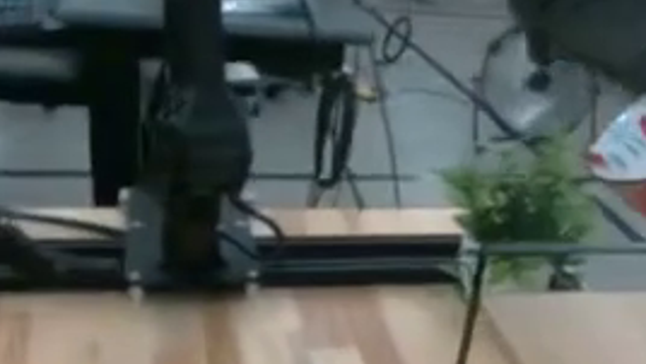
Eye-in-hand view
What's the 3D distance the spot at x=249, y=268 to the spot at x=345, y=242 (centimeters)? Use a full sentence.

Between the spot at x=249, y=268 and the spot at x=345, y=242, the distance is 12.8cm.

delta depth the spot at x=345, y=242 vs the spot at x=550, y=297 (centimeters)? Use a full sentence.

From the viewpoint, the spot at x=345, y=242 is farther than the spot at x=550, y=297 by approximately 33.3cm.

The spot at x=504, y=309 or the small green plant at x=526, y=191, which one's closer? Use a full sentence.

Of the two, the small green plant at x=526, y=191 and the spot at x=504, y=309, the one nearest the camera is the spot at x=504, y=309.

Distance of the spot at x=504, y=309 relative to the small green plant at x=526, y=191 (centimeters)? Use a full sentence.

Between the small green plant at x=526, y=191 and the spot at x=504, y=309, the distance is 26.7cm.

please estimate depth for the spot at x=263, y=316
Answer in centimeters. Use a full sentence.

From the lens, the spot at x=263, y=316 is about 70.7cm away.

Estimate the camera's range to the spot at x=432, y=150. Answer in centimeters. Use a full sentence.

In this image, the depth of the spot at x=432, y=150 is roughly 319.3cm.

I'd like the distance from the camera to the spot at x=488, y=196. Answer in centimeters. Use a full sentence.

The distance between the camera and the spot at x=488, y=196 comes out to 72.7cm.

